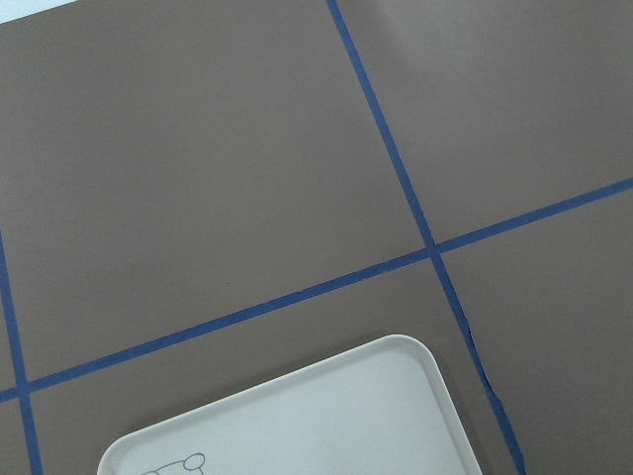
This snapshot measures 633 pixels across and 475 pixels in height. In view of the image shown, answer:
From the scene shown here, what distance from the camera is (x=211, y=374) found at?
41.9cm

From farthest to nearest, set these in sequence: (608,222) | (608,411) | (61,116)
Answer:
(61,116)
(608,222)
(608,411)

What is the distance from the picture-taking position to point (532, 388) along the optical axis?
16.08 inches

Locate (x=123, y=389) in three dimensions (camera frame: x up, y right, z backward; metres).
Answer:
(-0.135, -0.176, -0.417)

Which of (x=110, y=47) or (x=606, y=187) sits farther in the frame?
(x=110, y=47)

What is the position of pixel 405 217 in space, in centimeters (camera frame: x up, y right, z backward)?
(2.3, 8.6, -45.0)

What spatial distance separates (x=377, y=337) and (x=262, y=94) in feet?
0.906

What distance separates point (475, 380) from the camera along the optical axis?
41.2 cm

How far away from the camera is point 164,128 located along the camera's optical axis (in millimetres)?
480

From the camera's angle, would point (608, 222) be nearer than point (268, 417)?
No

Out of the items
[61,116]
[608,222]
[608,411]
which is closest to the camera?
[608,411]

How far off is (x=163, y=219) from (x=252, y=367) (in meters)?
0.170

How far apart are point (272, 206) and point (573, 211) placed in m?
0.294

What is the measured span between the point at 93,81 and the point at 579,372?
56.4 cm

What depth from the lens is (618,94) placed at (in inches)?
18.73

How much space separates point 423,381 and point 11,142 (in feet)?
1.572

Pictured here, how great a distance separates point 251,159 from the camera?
1.538ft

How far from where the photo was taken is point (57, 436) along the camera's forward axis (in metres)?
0.408

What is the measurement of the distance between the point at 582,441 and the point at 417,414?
143mm

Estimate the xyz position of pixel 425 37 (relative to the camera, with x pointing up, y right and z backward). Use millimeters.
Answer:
(220, 118, -498)

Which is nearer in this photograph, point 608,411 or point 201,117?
point 608,411

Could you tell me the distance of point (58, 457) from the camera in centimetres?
40.4

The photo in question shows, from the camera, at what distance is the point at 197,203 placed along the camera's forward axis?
45.9cm
